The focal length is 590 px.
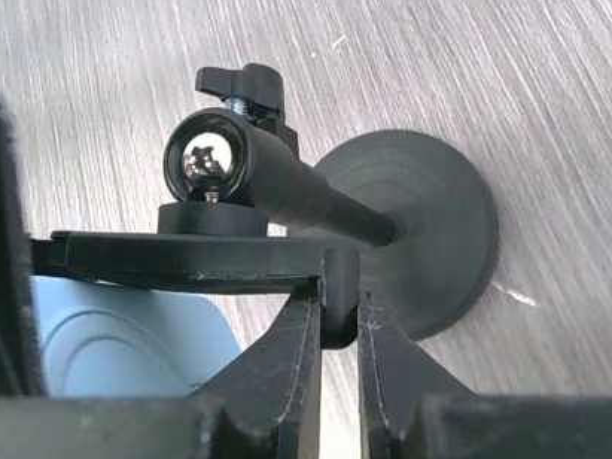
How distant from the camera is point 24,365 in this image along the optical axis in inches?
3.57

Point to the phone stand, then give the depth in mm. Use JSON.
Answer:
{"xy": [417, 225], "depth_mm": 301}

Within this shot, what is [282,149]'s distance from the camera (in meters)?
0.16

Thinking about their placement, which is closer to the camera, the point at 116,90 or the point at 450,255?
the point at 450,255

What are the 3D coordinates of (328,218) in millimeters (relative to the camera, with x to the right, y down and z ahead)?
(9, -4, 220)

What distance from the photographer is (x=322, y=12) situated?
36.9 cm

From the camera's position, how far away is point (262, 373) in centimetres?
9.0

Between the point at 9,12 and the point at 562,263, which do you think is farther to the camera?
the point at 9,12

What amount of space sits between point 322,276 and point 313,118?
23.7 cm

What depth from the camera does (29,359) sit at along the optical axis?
0.09 meters

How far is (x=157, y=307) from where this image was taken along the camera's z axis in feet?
0.50

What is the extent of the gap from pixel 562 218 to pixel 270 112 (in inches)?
7.04

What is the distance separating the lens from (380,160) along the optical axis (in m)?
0.32

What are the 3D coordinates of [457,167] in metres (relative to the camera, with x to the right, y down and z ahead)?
(0.080, -0.032, 0.300)

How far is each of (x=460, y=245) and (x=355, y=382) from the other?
89 millimetres

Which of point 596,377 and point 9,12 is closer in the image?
point 596,377

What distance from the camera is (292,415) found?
0.241 feet

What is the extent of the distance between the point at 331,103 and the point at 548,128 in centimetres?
12.6
